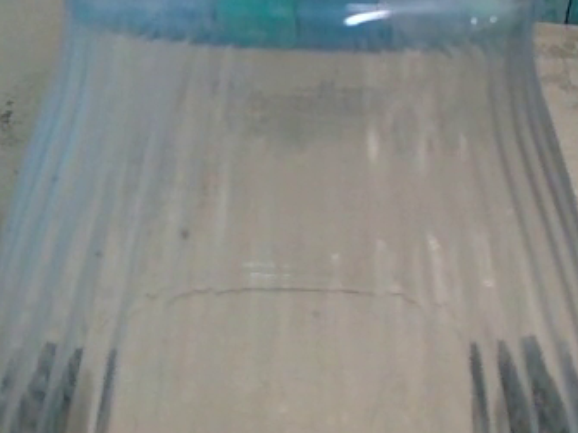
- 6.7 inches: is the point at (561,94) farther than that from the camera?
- yes
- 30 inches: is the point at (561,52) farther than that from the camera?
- no
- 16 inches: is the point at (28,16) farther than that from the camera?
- yes
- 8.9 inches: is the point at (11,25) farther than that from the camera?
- yes
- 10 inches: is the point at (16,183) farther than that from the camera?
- yes
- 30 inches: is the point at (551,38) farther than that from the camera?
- no
